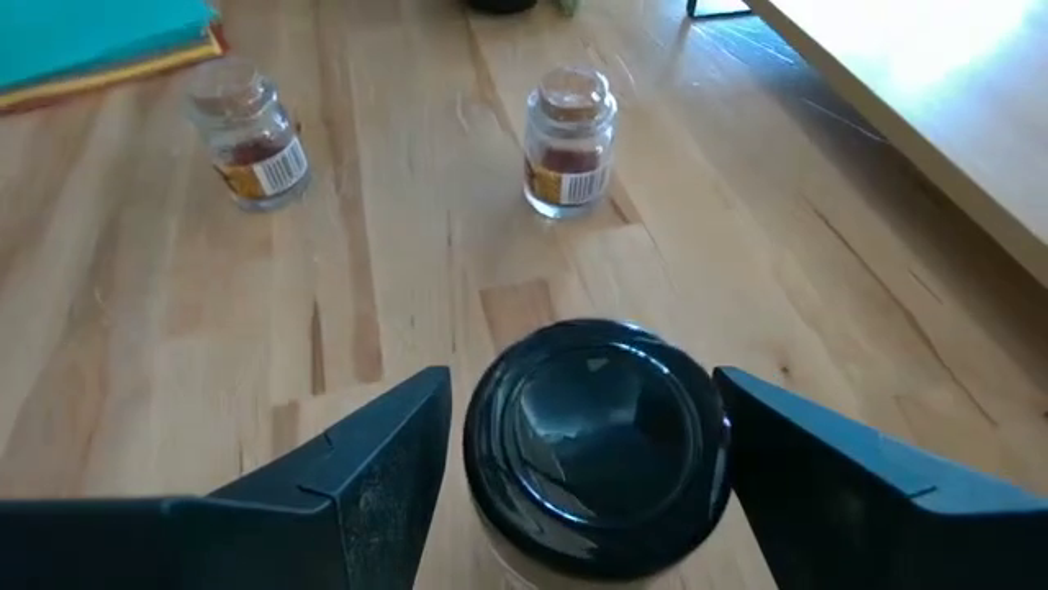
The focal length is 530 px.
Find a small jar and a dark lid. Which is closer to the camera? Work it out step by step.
Small jar: pixel (573, 107), depth ≈ 22.1 cm
Dark lid: pixel (595, 441), depth ≈ 8.5 cm
Compare the depths: 8.5 < 22.1
Closer: dark lid
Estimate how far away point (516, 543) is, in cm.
8.1
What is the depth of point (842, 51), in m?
0.277
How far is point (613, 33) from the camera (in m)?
0.372
